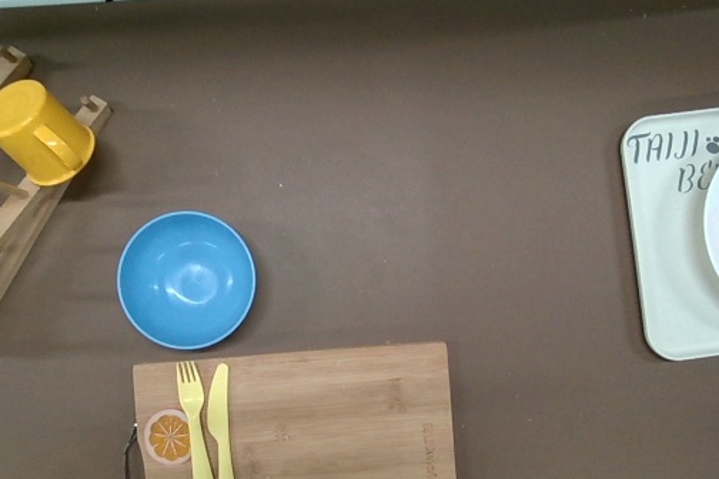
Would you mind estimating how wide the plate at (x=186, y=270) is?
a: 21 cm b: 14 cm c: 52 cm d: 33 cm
b
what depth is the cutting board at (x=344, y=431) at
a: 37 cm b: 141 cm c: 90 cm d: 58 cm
d
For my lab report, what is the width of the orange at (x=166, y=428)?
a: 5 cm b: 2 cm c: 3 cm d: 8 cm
a
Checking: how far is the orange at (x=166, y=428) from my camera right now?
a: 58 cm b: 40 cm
a
